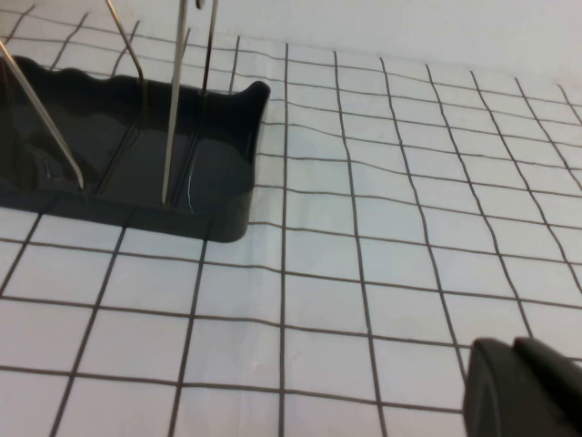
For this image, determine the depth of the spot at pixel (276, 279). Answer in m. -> 0.324 meters.
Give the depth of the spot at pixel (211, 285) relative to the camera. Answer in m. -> 0.312 meters.
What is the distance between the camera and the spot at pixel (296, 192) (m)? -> 0.387 meters.
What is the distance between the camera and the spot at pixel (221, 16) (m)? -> 0.549 meters.
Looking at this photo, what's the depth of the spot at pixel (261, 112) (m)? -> 0.427 meters.
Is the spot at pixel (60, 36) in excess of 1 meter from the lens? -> No.
